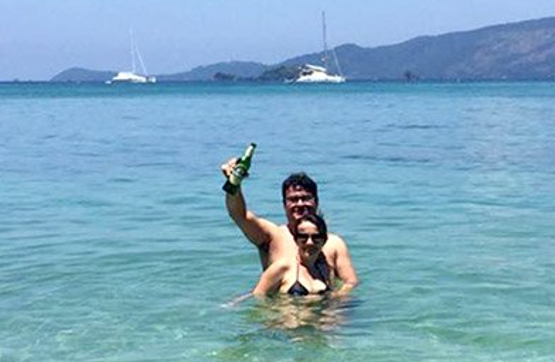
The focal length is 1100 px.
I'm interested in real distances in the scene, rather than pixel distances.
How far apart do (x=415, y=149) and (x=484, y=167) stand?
631 centimetres

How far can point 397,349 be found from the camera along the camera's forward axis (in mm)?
7781

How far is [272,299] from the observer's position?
943 centimetres

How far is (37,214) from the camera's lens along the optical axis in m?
16.4

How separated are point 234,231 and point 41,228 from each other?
8.79 ft

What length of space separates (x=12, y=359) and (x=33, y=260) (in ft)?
14.4

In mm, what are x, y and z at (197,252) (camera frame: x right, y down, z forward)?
(-912, 818, 12561)

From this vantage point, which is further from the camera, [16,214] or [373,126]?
[373,126]

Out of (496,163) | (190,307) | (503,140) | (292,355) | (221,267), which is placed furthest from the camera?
(503,140)

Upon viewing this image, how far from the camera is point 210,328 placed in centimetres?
862

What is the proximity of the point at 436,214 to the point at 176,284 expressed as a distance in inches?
234

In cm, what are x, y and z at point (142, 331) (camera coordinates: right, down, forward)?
(-106, 118, 858)

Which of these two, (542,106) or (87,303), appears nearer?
(87,303)

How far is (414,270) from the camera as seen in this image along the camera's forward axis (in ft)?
35.9

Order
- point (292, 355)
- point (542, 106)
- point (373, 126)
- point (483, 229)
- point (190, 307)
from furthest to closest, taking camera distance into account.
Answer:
point (542, 106)
point (373, 126)
point (483, 229)
point (190, 307)
point (292, 355)

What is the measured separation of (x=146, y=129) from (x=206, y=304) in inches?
1398

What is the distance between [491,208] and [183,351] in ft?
29.6

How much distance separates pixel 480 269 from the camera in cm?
1086

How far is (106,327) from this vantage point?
345 inches

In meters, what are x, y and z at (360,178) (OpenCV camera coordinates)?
(1.62, -0.04, 21.41)

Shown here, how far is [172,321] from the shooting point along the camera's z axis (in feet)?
29.3

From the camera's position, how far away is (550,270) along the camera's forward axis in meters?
10.7

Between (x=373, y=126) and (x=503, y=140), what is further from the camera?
(x=373, y=126)
